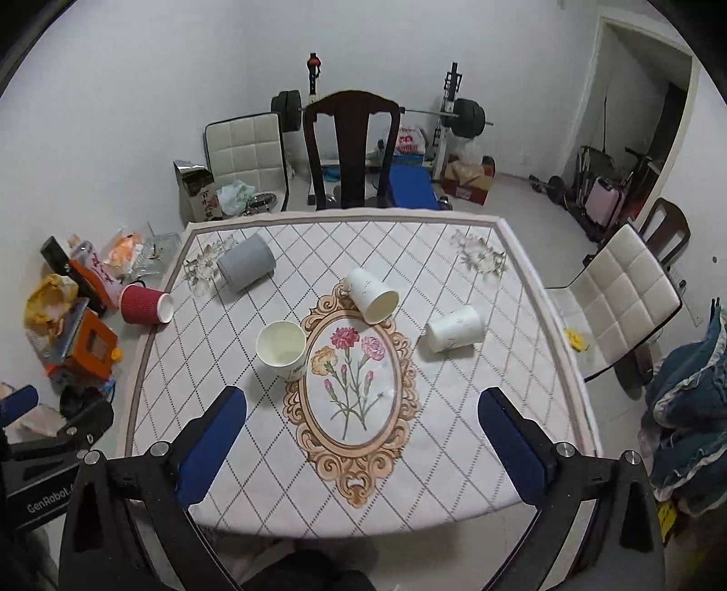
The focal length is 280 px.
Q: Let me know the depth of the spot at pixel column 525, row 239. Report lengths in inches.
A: 72.9 in
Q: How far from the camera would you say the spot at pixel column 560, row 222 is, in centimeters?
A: 208.9 cm
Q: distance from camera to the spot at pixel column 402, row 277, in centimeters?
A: 58.0 cm
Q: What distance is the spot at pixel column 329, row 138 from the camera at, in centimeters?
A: 204.4 cm
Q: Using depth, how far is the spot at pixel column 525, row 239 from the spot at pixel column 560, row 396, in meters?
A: 1.821 m
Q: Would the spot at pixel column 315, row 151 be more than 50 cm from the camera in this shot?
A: yes
